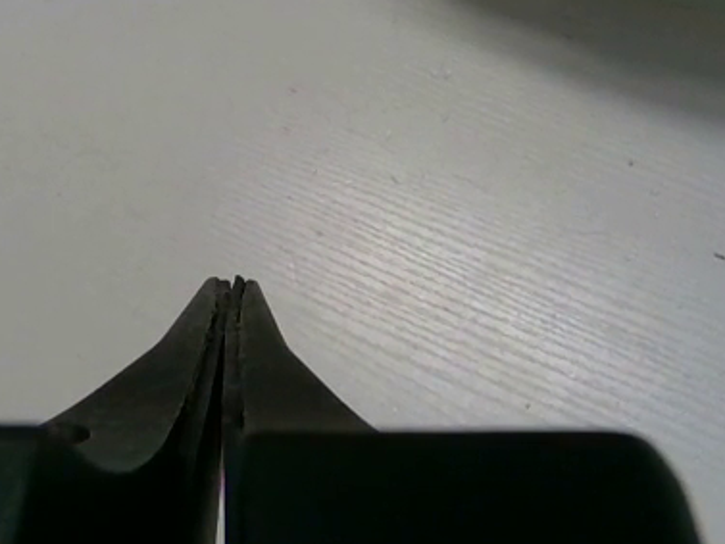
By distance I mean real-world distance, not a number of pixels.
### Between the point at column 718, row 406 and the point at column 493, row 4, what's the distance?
About 20.2 centimetres.

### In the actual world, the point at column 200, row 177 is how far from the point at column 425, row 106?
It comes to 11.4 centimetres.

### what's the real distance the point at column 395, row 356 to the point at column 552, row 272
roughly 7.5 centimetres

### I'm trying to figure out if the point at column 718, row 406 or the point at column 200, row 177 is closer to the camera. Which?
The point at column 718, row 406 is in front.

